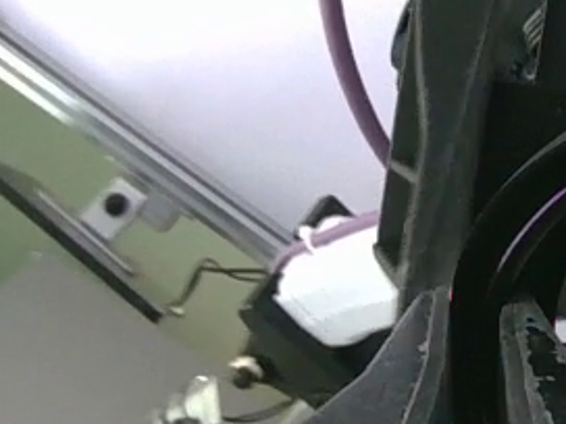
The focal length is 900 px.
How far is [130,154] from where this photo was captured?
899 millimetres

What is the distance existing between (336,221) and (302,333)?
0.223 feet

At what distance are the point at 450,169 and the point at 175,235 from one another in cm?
76.2

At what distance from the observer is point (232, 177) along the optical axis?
0.897 meters

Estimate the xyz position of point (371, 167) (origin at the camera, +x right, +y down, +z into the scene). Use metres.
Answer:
(0.083, -0.041, 0.837)

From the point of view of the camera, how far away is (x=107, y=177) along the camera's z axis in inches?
36.64

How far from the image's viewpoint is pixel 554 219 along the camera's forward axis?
0.429ft

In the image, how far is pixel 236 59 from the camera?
2.748 ft

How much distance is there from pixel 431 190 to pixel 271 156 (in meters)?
0.698

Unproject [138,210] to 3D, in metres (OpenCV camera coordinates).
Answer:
(-0.133, -0.001, 0.913)

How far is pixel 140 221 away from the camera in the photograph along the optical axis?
3.005ft

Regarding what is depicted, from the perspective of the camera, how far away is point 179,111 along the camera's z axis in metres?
0.883

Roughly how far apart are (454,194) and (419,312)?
5.7cm

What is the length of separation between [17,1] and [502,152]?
0.752 metres

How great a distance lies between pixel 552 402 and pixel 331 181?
77.3 cm

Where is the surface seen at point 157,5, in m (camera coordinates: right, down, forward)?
(-0.108, -0.185, 0.842)

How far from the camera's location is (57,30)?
2.926 ft

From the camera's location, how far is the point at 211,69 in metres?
0.851
